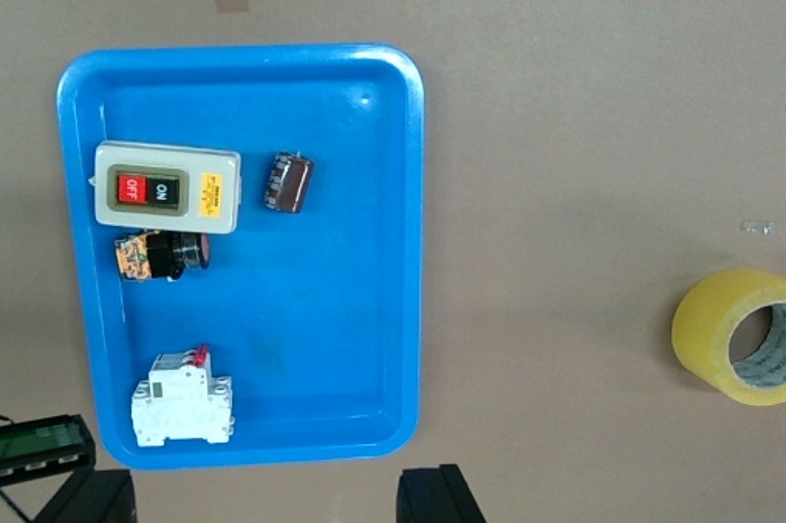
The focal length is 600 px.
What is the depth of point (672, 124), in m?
0.478
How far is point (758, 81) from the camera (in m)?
0.473
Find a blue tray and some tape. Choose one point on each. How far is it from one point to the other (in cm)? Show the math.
Blue tray: at (305, 304), depth ≈ 50.2 cm
Tape: at (724, 297), depth ≈ 48.9 cm
Difference in the image plane ≈ 34.5 cm
Depth difference = 50.2 - 48.9 = 1.3 cm
Straight-line distance = √(difference in the image plane² + depth difference²) = √(34.5² + 1.3²) = 34.5 cm
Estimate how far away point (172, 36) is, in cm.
44.1
